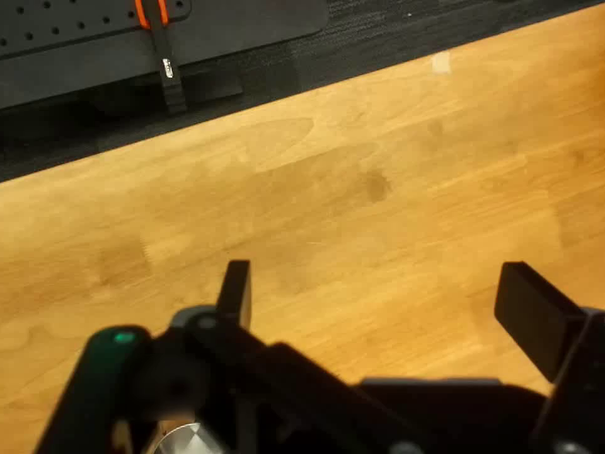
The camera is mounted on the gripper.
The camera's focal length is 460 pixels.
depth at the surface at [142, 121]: 1.213 metres.
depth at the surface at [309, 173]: 0.538 metres.
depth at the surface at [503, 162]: 0.591 metres.
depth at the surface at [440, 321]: 0.596 metres.
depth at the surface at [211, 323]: 0.113 metres.
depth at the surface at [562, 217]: 0.618 metres.
